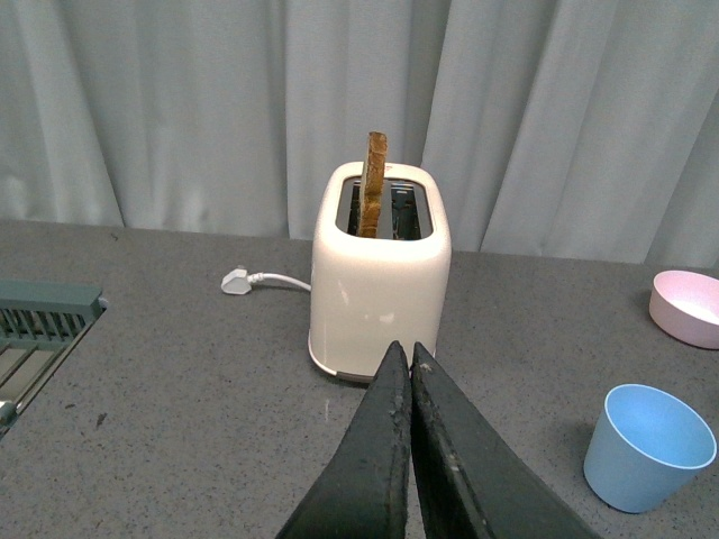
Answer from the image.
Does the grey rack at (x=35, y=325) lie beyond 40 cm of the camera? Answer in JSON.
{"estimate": true}
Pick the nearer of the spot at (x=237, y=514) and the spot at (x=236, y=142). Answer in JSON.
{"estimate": "spot at (x=237, y=514)"}
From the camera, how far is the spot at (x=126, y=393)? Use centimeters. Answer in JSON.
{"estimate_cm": 44.2}
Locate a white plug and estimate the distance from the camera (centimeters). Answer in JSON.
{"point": [238, 281], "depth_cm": 58.0}
